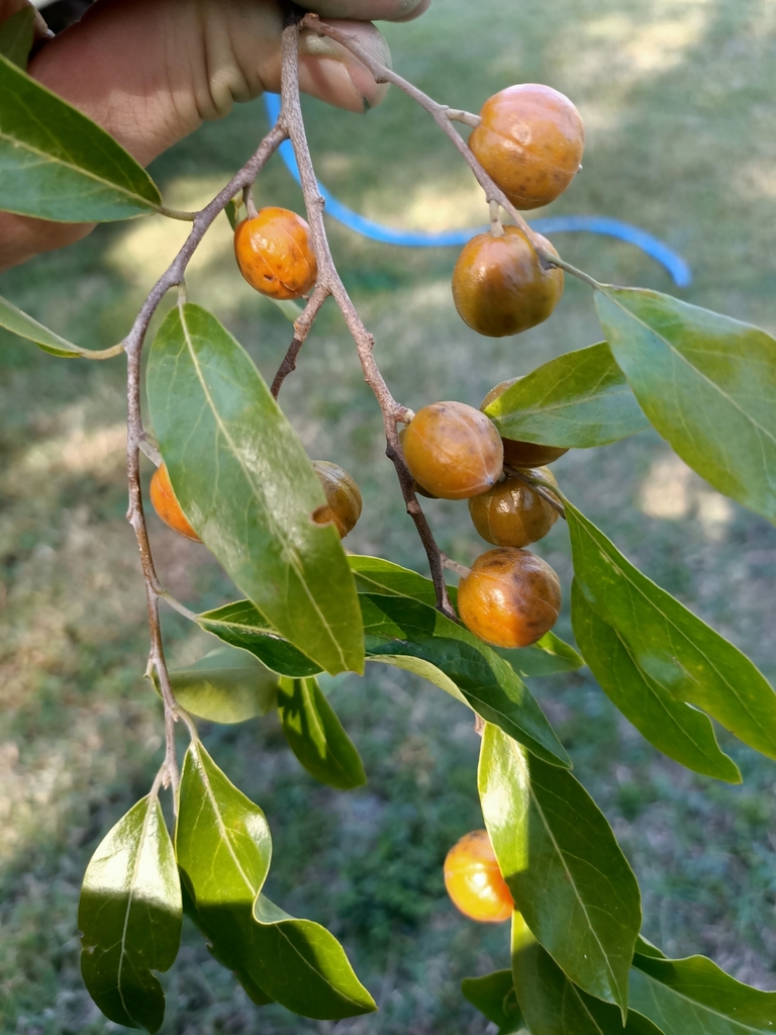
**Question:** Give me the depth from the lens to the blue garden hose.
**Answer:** About 1054 mm

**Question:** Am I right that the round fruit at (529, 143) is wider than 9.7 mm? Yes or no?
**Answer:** Yes

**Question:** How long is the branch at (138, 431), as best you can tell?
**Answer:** About 128 mm

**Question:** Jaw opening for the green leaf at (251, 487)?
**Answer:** About 22 mm

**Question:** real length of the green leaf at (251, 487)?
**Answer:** About 65 mm

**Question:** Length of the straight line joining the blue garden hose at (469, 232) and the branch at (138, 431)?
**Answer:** About 845 mm

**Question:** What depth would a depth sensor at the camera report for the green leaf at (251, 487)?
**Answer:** About 216 mm

